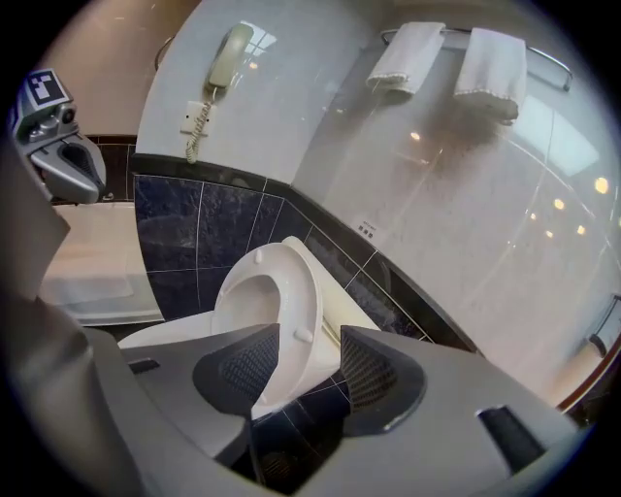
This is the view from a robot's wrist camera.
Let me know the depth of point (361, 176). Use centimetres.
Close to 37.2 cm.
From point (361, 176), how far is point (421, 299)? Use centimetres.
The distance is about 35.0 cm.
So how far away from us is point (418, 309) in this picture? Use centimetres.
Point (418, 309) sits about 27.8 cm away.
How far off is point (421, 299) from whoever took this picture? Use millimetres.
Around 274 mm.
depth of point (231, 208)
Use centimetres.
I'd say 52.1 cm.
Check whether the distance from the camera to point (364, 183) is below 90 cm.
Yes.
